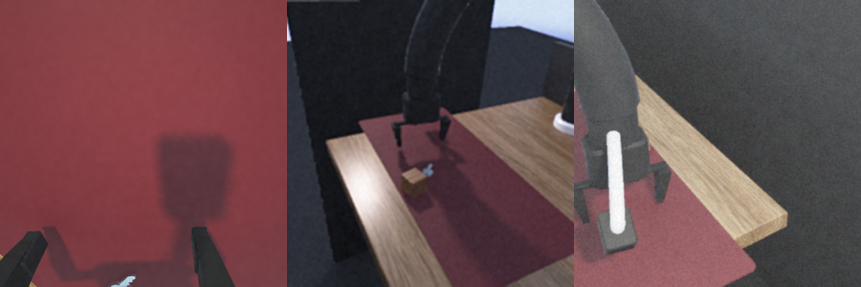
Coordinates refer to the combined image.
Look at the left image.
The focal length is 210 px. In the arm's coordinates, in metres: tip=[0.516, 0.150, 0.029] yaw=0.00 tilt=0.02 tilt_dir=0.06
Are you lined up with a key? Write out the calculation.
Key: at (124, 281)
Going straight down, the gripper lands at: (120, 219)
Error right in the picture ≈ -0.009 m
Error up in the picture ≈ -0.080 m
Picture right, in the arm's axes = (cos(yaw), sin(yaw)) = (cos(0.00), sin(0.00)) = (1.000, 0.000)
Picture up, in the arm's axes = (-sin(yaw), cos(yaw)) = (0.000, 1.000)
Move = error right * picture right + error up * picture up = -0.009 * (1.000, 0.000) + (-0.080) * (0.000, 1.000) = (-0.009, -0.080) m
Goal = tip + move = (0.516, 0.150) + (-0.009, -0.080) = (0.507, 0.070) m
Distance to move = sqrt((-0.009)^2 + (-0.080)^2) = 0.081 m
Lined up (within 0.02 m)? 0.081 >= 0.02, so no
